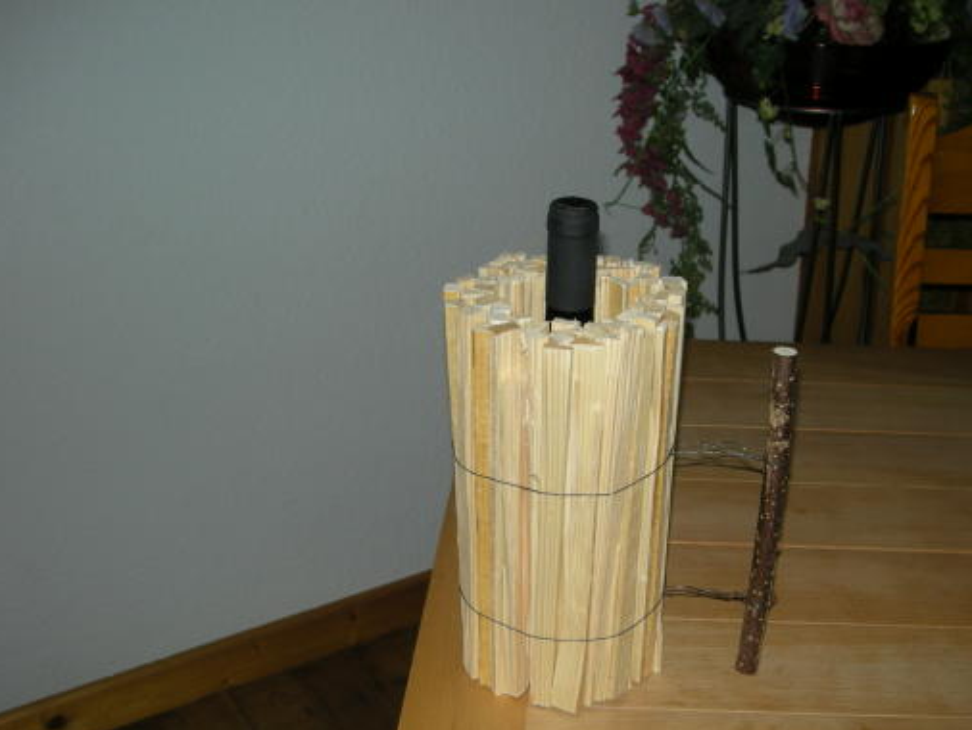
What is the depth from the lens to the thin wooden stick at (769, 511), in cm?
77.7
